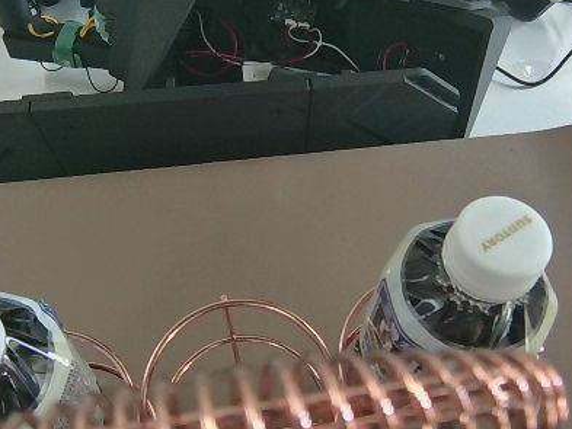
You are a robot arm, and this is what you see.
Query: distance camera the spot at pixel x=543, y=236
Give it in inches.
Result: 8.5 in
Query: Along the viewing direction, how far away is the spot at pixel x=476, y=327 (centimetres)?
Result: 24.1 cm
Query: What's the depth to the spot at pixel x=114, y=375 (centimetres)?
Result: 41.3 cm
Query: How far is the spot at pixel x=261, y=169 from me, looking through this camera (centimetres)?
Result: 47.0 cm
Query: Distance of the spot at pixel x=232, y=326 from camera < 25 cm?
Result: No
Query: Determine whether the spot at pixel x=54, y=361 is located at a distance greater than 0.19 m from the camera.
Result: Yes
